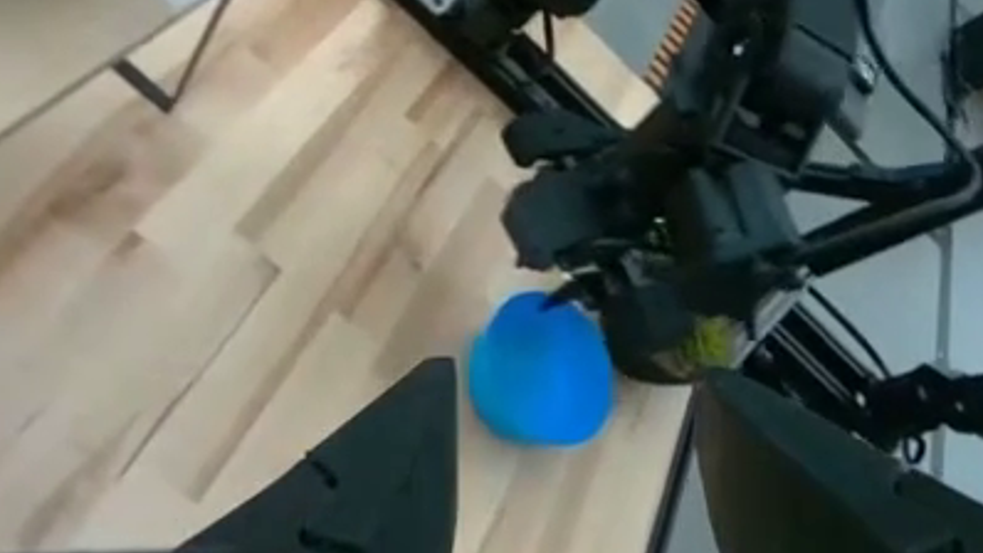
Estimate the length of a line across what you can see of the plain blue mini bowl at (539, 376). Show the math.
True span ~ 11.0 cm
Edges: (540, 292), (540, 443)
Span in the image = 443 - 292 = 151 px
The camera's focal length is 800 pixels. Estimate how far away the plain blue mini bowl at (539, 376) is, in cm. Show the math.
Depth = focal length * true span / span in the image = 800 * 11.0 / 151 = 58.3 cm
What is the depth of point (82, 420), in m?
0.439
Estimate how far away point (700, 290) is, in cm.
45.0
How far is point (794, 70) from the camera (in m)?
0.419
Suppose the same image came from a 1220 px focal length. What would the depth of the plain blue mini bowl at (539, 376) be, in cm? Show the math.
Depth = focal length * true span / span in the image = 1220 * 11.0 / 151 = 88.9 cm
